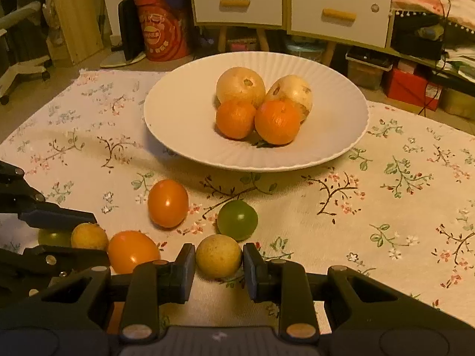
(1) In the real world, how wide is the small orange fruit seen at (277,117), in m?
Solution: 0.037
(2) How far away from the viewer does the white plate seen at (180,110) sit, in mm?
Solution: 262
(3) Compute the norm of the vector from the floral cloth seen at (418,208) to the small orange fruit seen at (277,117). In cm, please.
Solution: 14.0
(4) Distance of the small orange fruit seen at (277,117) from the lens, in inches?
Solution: 8.5
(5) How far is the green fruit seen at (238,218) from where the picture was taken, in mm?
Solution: 180
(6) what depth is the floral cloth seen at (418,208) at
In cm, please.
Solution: 18.2
